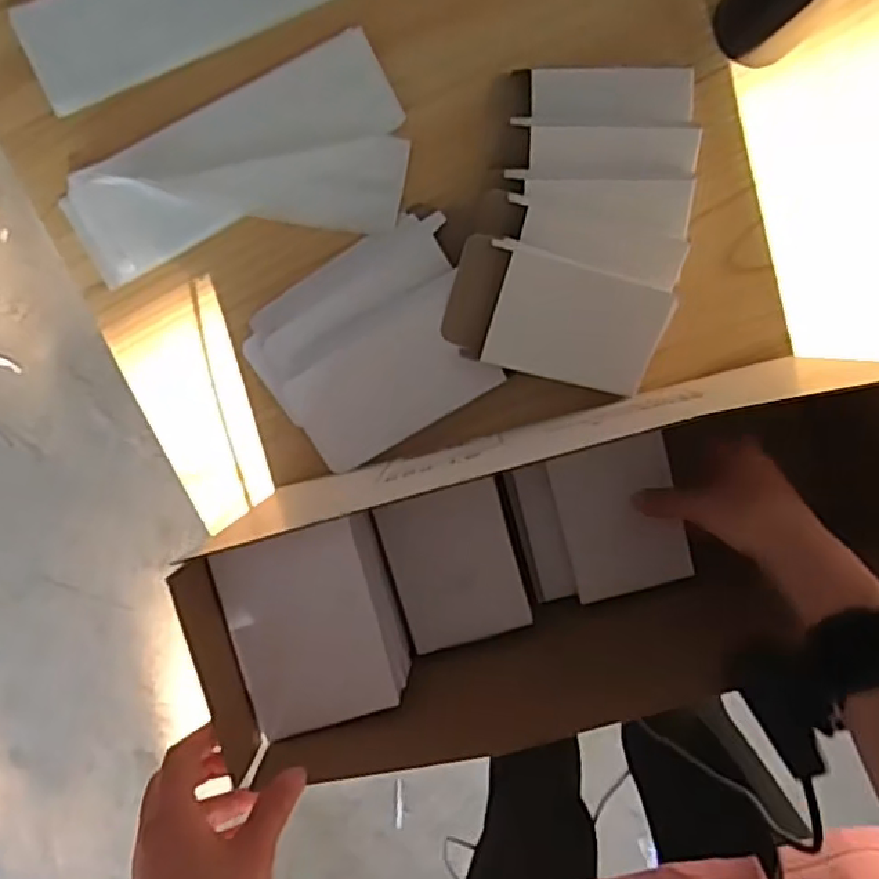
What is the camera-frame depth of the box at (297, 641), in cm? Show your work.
Edge pixels: (288, 532), (345, 722)
True size across the view ≈ 12.8 cm
Size in pixels = √((345 − 288)² + (722 − 532)²) = 198 px
Focal length ≈ 800 px
Distance from the camera = focal length × true size ÷ size in pixels = 800 × 12.8 ÷ 198 = 51.7 cm
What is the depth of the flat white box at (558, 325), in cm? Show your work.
Edge pixels: (452, 286), (655, 352)
True size across the view ≈ 15.7 cm
Size in pixels = √((655 − 452)² + (352 − 286)²) = 213 px
Distance from the camera = focal length × true size ÷ size in pixels = 800 × 15.7 ÷ 213 = 59.0 cm
